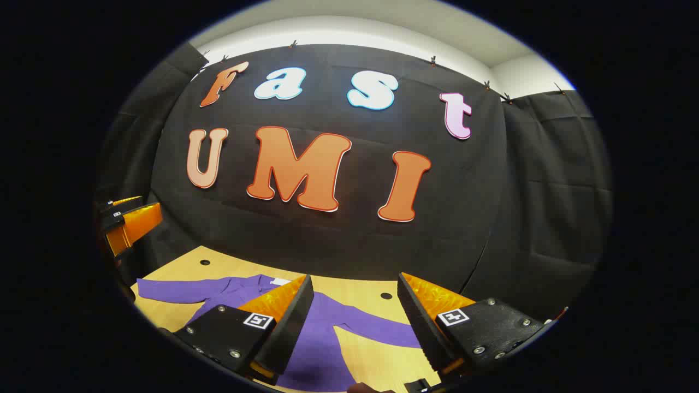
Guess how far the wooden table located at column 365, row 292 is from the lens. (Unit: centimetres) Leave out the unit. 67.6
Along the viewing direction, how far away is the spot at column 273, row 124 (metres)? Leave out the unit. 0.529
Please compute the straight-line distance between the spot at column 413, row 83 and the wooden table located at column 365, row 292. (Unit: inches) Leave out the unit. 41.3
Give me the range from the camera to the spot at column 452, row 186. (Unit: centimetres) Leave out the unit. 65.9
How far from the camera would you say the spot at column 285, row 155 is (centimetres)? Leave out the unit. 55.6
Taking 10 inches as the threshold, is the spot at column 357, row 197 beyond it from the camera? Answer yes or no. yes
